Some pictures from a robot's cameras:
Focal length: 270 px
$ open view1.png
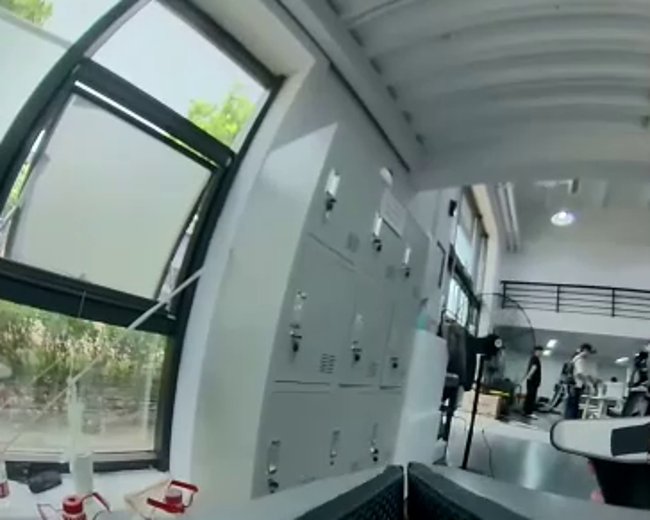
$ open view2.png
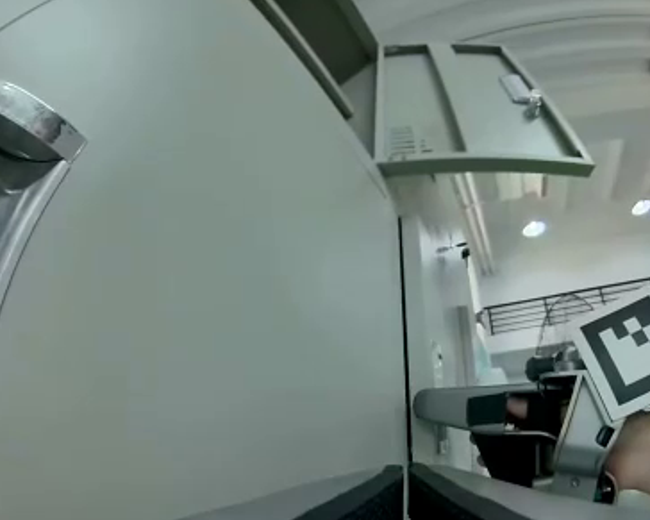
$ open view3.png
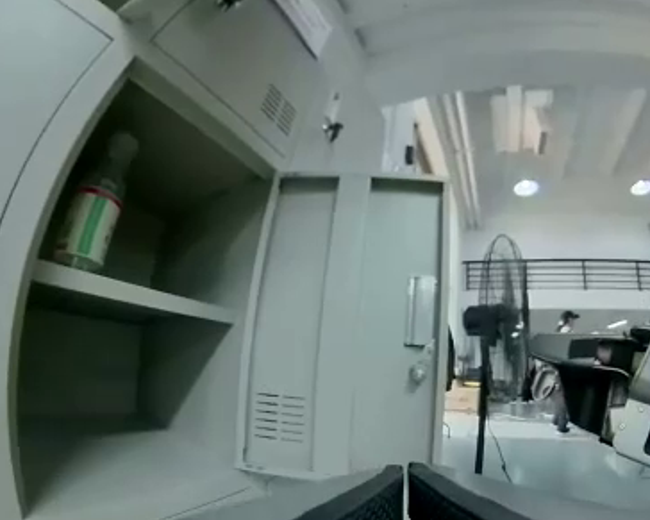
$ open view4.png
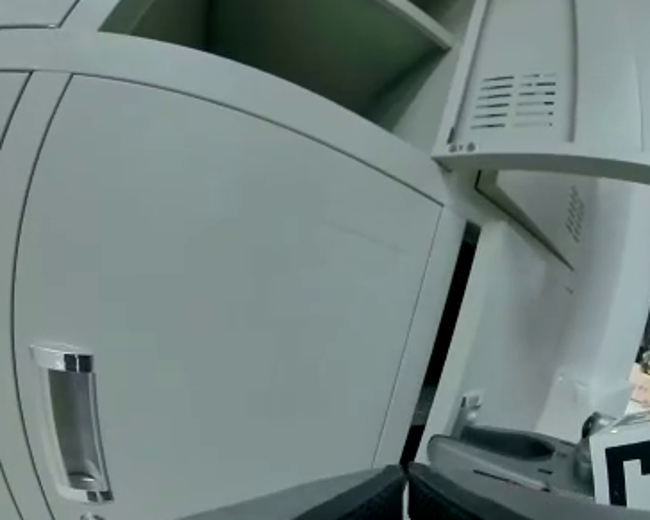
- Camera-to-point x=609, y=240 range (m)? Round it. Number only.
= 0.3
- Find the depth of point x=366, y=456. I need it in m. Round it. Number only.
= 0.2
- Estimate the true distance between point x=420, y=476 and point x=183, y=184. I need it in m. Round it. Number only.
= 0.2
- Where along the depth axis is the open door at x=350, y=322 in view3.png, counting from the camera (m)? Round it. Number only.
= 0.3
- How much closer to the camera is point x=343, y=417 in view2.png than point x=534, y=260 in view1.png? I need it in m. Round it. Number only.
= 5.7
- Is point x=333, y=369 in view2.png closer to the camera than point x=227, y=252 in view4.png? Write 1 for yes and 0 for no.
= 1
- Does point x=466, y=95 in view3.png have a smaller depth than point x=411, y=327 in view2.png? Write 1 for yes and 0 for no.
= 0
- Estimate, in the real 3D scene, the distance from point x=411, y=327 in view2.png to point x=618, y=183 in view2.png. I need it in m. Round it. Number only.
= 6.9
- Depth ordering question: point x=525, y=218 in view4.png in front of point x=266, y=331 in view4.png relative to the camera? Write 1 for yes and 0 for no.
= 0
